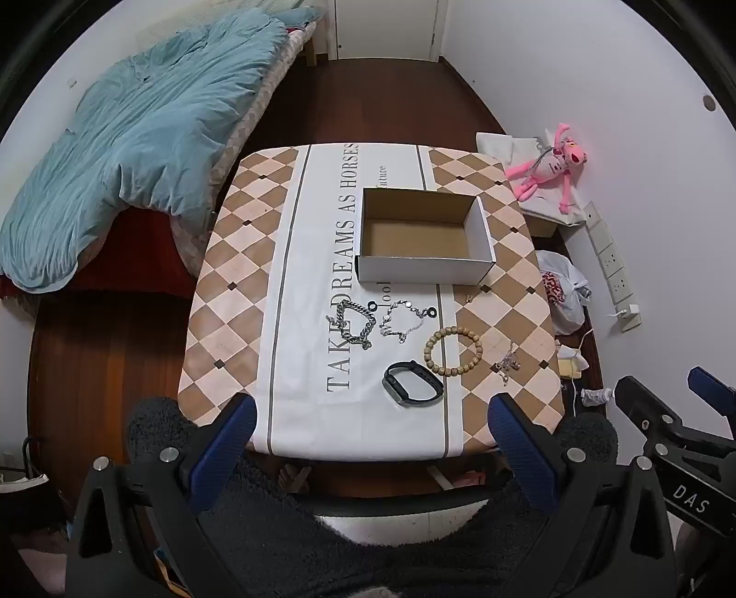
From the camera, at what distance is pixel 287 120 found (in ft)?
4.14

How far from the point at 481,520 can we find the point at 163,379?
989 mm

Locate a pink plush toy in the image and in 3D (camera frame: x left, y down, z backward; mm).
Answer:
[552, 166], at (-641, -515, -742)

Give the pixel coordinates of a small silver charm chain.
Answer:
(506, 362)

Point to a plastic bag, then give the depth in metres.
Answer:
(564, 290), 0.699 metres

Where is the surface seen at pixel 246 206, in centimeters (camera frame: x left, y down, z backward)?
(22.7, -19.5, -45.6)

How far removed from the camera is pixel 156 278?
586 mm

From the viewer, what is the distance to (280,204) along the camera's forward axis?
0.46 meters

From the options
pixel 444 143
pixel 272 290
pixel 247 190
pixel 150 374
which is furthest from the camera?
pixel 444 143

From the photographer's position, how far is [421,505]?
324mm

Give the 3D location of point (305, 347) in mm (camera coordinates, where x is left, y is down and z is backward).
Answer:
(86, 46, -368)

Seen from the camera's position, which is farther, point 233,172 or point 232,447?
point 233,172

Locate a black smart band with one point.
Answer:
[413,383]

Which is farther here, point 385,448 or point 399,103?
point 399,103

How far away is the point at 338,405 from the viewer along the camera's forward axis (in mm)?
342

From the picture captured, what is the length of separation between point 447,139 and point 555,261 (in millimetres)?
862

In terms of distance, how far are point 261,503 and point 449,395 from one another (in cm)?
27.7

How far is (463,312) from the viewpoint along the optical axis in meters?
0.39

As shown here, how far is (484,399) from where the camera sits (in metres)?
0.35

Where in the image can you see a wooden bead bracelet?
[453, 352]

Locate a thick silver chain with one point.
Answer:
(354, 324)

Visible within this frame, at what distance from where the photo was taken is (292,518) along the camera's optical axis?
266mm

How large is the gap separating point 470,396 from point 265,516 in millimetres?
303
